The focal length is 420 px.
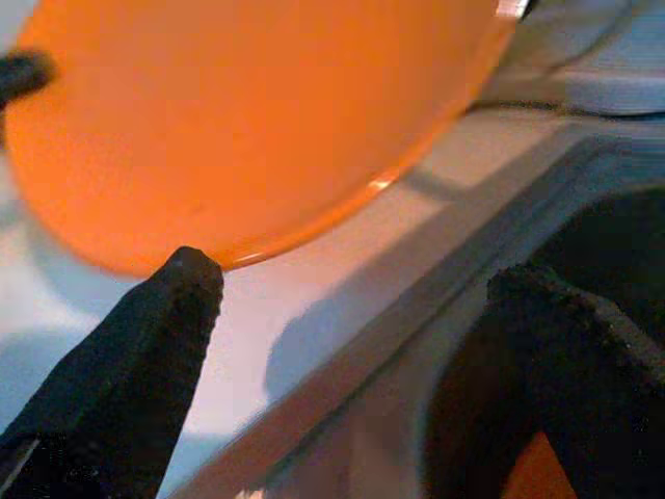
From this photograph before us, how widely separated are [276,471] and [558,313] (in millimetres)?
112

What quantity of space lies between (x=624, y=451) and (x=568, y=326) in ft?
0.068

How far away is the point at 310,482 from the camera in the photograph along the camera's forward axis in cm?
13.8

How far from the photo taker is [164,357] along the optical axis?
0.227 ft

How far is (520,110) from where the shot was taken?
416 millimetres

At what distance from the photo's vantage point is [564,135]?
359 mm

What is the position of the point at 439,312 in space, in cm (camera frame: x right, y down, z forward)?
(5.1, 3.4, 19.9)

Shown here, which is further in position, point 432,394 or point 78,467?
point 432,394

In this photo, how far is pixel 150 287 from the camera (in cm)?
7.8

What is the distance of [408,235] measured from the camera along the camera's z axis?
10.21 inches

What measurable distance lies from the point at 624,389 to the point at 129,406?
2.94 inches

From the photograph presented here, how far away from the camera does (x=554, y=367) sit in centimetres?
7.8

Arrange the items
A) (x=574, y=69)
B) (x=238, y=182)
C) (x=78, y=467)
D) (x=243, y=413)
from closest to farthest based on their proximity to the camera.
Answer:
(x=78, y=467), (x=238, y=182), (x=243, y=413), (x=574, y=69)

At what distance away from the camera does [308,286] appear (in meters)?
0.224

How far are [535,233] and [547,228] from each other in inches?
0.46

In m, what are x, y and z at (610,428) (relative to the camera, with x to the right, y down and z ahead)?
(0.044, 0.030, 0.065)

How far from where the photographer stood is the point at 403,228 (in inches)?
10.50

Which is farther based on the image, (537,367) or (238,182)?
(238,182)

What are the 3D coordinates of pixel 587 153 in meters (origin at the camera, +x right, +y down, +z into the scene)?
(0.202, -0.069, 0.325)

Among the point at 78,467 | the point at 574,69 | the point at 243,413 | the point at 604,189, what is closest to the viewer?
the point at 78,467

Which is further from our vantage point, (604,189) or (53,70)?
(604,189)

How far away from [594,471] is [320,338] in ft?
0.443

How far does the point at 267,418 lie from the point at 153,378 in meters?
0.105
